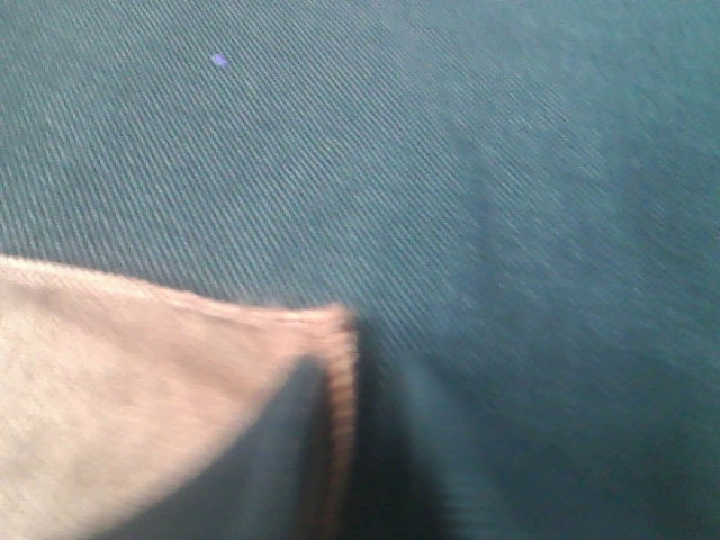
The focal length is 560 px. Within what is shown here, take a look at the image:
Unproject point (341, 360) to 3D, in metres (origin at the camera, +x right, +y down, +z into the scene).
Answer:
(-0.005, 0.028, 0.143)

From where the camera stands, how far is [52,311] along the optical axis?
151 mm

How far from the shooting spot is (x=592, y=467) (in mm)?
128

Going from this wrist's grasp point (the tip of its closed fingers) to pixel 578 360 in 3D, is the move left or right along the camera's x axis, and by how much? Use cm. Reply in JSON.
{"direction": "right", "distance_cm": 5.3}

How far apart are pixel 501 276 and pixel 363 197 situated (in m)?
0.044

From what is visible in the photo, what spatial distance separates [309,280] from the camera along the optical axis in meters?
0.148

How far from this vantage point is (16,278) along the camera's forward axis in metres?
0.147

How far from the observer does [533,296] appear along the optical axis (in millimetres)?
147

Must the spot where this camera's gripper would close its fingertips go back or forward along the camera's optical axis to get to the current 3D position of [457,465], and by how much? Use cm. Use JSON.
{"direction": "back", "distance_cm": 3.3}

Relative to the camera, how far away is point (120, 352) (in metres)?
0.146

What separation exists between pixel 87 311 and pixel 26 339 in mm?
16

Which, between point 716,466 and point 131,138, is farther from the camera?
point 131,138

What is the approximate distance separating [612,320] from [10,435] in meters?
0.150

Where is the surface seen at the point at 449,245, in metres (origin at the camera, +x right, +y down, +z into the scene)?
(0.024, -0.001, 0.154)

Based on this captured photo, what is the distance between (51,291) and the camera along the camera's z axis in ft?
0.495

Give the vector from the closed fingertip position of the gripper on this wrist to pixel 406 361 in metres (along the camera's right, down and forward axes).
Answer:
(0.011, -0.004, 0.018)

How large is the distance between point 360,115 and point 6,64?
0.115m

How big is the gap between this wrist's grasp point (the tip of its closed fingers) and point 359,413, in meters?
0.021

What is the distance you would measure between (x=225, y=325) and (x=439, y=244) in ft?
0.201

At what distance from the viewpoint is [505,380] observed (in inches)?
5.37

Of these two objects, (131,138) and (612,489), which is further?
(131,138)

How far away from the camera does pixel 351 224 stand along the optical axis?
0.156 meters

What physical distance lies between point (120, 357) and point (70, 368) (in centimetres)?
1.3

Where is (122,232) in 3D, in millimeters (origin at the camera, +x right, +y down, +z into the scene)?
(-64, -5, 152)
